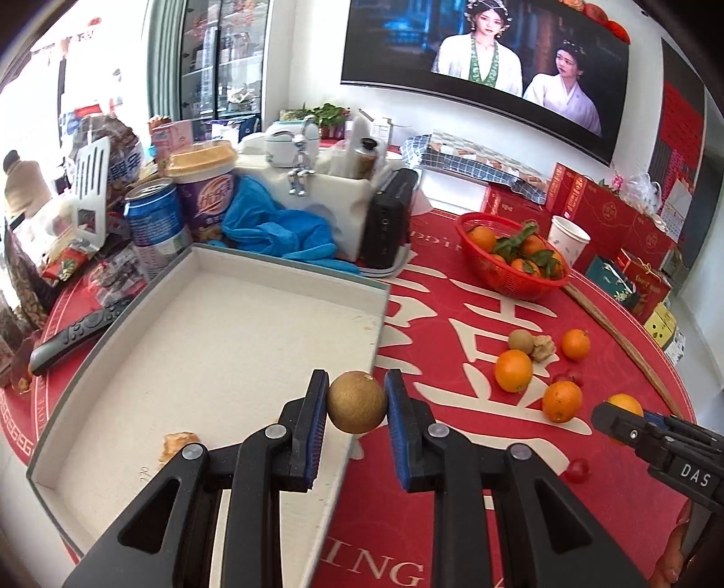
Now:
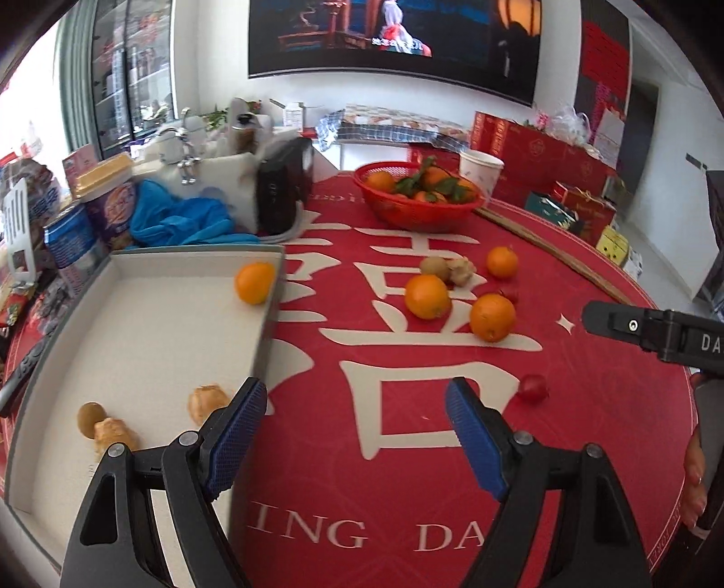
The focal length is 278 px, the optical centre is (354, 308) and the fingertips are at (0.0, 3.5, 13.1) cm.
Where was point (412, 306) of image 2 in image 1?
[500, 377]
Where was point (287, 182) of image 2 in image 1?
[400, 222]
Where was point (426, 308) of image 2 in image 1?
[511, 382]
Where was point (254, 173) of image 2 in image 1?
[368, 202]
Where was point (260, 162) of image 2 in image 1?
[376, 192]
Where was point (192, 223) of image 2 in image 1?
[294, 238]
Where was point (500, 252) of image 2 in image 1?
[576, 334]
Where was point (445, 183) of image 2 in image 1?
[541, 254]
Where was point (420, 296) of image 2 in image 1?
[510, 370]
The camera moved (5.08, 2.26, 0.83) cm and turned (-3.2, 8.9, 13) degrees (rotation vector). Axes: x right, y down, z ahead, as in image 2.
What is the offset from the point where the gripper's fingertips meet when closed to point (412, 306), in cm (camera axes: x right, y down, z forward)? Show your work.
In image 1: (500, 377)
Lens distortion: too large to triangulate
Estimated depth: about 20.9 cm
Right of the camera = (x - centre x) * depth / focal length = (412 - 354) * 20.9 / 278 = 4.4 cm
Down from the camera = (y - centre y) * depth / focal length = (306 - 308) * 20.9 / 278 = -0.2 cm
From the fingertips = (right, down, depth) - fingertips = (4.4, -0.2, 20.9) - (0.0, 3.5, 13.1) = (4.4, -3.7, 7.8) cm
Would closing now pinch that exact spot? no
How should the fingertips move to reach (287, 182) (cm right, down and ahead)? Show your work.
In image 1: (400, 222)
Lens distortion: too large to triangulate
Estimated depth: about 25.8 cm
Right of the camera: about -6.9 cm
Down from the camera: about -12.9 cm
From the fingertips = (right, down, depth) - fingertips = (-6.9, -12.9, 25.8) - (0.0, 3.5, 13.1) = (-6.9, -16.4, 12.7) cm
Would closing now pinch that exact spot? no
